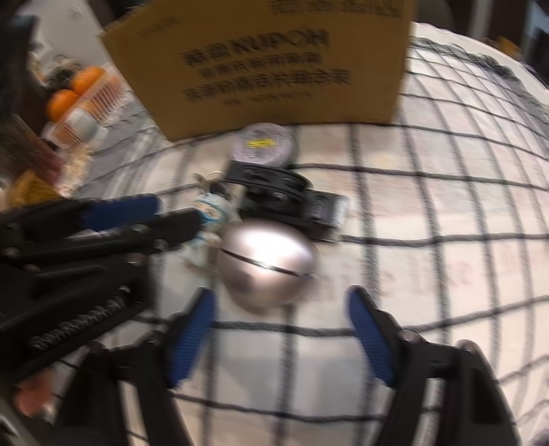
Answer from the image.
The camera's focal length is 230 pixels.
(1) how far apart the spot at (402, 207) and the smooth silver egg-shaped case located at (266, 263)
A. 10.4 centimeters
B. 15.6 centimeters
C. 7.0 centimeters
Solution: A
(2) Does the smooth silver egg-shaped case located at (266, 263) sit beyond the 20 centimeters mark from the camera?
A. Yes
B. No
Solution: B
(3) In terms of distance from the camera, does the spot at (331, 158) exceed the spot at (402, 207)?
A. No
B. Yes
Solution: B
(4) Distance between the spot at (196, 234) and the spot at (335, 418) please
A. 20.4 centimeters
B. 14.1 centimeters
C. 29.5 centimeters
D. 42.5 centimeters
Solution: B
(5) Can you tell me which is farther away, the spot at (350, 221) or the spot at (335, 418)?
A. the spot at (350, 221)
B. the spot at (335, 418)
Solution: A
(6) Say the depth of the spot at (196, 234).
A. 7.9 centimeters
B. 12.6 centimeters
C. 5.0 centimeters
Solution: B
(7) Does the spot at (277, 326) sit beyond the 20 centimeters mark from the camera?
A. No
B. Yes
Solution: A
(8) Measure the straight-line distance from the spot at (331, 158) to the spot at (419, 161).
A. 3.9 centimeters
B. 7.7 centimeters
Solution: B
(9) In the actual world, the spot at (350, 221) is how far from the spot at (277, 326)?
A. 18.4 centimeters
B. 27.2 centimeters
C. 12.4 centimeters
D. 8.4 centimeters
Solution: D
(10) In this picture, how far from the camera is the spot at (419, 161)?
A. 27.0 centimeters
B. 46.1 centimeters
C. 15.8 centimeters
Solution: C
